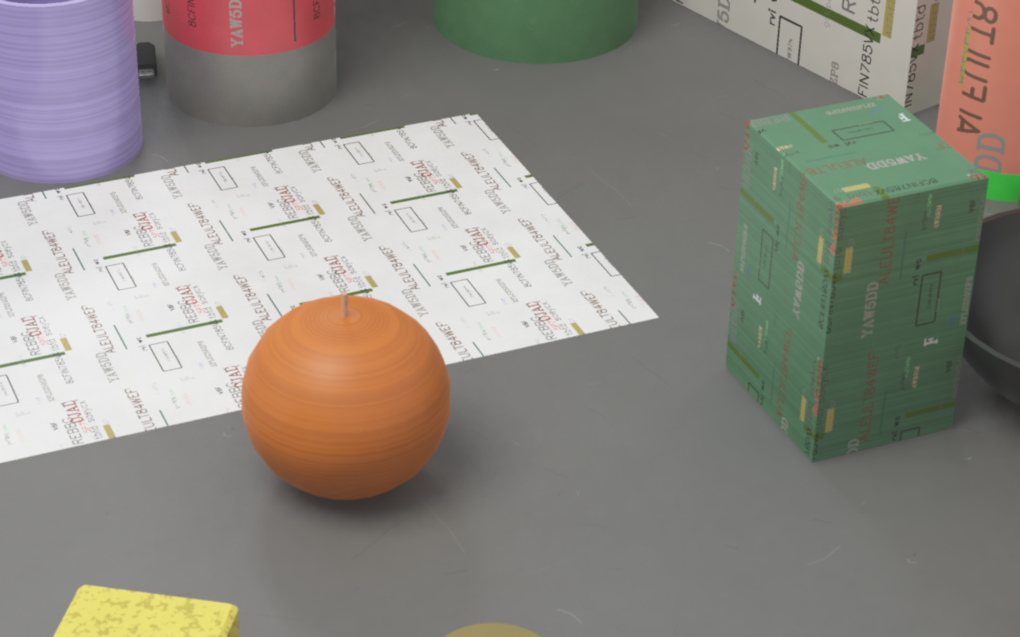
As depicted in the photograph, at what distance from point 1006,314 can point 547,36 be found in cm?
32.8

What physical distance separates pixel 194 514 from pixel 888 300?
0.285 m

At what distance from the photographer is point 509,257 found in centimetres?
108.9

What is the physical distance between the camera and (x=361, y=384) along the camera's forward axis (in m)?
0.885

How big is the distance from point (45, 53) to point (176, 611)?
0.375 metres

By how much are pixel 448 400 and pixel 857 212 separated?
6.81 inches

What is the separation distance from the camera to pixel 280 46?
1172 mm

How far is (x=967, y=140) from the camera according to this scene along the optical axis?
1.138 meters

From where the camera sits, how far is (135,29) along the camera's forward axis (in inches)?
50.55

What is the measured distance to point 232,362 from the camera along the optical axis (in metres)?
1.011

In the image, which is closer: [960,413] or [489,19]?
[960,413]

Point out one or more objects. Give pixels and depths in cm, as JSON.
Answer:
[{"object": "plug", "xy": [146, 60], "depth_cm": 123.4}]

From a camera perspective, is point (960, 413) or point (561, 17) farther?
point (561, 17)

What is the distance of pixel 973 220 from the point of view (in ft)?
3.032

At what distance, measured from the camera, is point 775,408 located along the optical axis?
978mm

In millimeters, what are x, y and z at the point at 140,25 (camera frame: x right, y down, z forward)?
(-202, -161, 1289)

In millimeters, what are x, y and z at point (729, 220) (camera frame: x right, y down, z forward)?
(105, -47, 1123)

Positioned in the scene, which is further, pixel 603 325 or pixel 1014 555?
pixel 603 325
